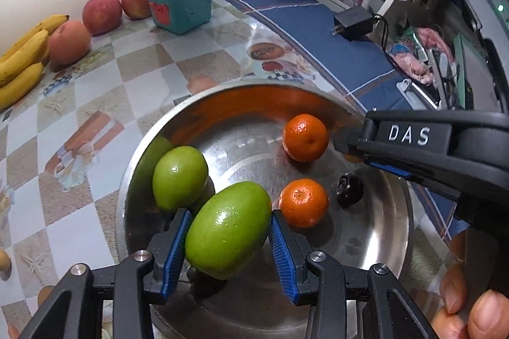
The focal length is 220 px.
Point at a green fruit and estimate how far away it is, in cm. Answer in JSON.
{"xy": [230, 229], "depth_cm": 9.5}
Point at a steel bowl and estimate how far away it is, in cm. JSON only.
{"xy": [248, 324], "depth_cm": 12.7}
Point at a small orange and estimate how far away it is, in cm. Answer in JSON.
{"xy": [303, 202], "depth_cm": 14.4}
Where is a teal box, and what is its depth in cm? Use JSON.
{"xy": [180, 9], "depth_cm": 24.0}
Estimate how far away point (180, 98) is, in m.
0.217
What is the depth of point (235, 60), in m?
0.249
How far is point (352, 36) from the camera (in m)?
0.291
